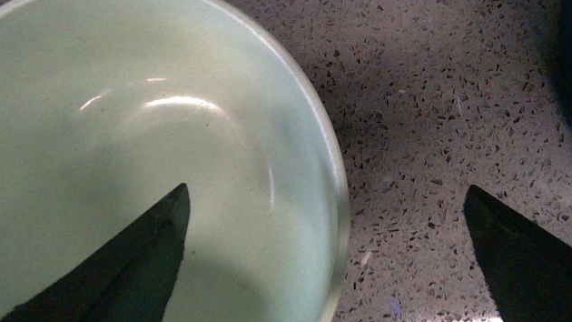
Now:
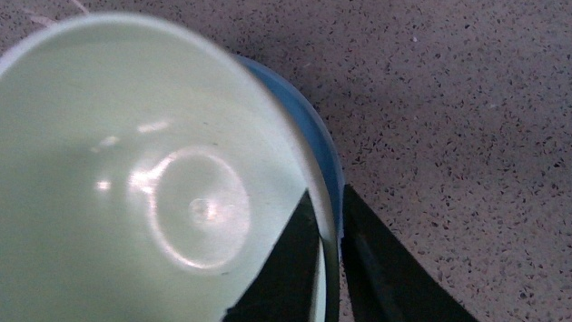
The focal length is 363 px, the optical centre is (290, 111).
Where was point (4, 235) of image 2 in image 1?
out of view
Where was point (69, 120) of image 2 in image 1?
out of view
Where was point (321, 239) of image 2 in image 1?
on the gripper
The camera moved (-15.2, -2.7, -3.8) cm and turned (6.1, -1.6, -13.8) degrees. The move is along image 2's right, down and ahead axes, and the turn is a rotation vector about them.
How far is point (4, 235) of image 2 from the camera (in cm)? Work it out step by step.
Same point in image 1: out of view, so can't triangulate
Depth ≈ 12.7 cm
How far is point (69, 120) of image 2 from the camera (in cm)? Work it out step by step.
Same point in image 1: out of view, so can't triangulate
Depth ≈ 13.4 cm
